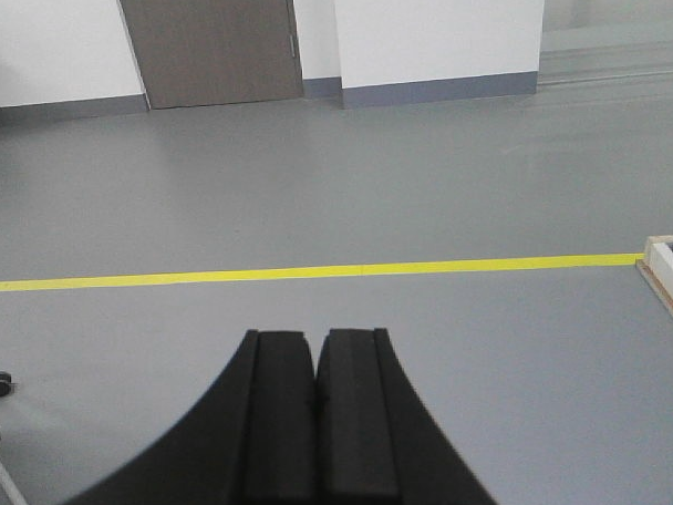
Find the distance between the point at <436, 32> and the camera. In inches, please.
The point at <436, 32> sits about 100.9 in away.
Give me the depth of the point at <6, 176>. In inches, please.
Roughly 99.5 in.
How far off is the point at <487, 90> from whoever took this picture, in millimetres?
Depth: 2697 mm.
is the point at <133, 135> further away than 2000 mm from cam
yep
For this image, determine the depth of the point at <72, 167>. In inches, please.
Looks like 99.8 in.
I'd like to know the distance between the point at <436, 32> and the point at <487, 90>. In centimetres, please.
Approximately 38.3 cm.
